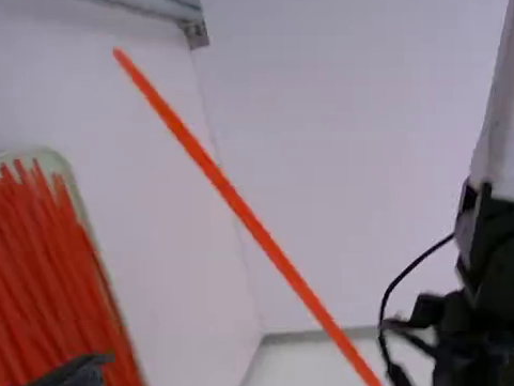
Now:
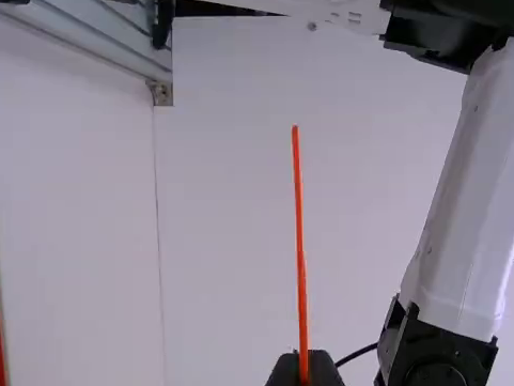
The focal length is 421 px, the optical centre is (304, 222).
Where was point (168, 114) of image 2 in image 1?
[207, 54]
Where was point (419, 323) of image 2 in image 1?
[493, 202]
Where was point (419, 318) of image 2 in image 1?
[493, 196]
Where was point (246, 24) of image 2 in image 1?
out of view
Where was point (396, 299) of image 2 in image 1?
[467, 183]
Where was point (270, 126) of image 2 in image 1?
[310, 43]
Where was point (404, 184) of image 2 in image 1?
[462, 75]
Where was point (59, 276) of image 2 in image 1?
[142, 226]
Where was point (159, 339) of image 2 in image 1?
[244, 274]
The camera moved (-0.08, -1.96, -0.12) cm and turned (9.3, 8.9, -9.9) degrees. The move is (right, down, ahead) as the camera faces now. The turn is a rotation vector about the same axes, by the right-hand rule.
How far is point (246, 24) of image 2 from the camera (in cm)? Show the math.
Match in image 1: out of view, so can't triangulate
Estimated depth ≈ 75.3 cm
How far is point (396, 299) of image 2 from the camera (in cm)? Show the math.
Match in image 1: (467, 183)
Lens distortion: small
With the camera's turn undone = (467, 183) rotated by (-9.3, -8.9, 9.9) degrees = (394, 273)
Parallax in y = 273 - 299 = -26 px
Pixels from centre = 273 - 222 = 51 px
Depth = (focal length * move down - pixels from centre * move ahead) / parallax = (421 * (-1.96) - 51 * (-0.12)) / (-26) = (-825.16 - (-6.12)) / (-26) = -819.04 / (-26) = 31.5 cm
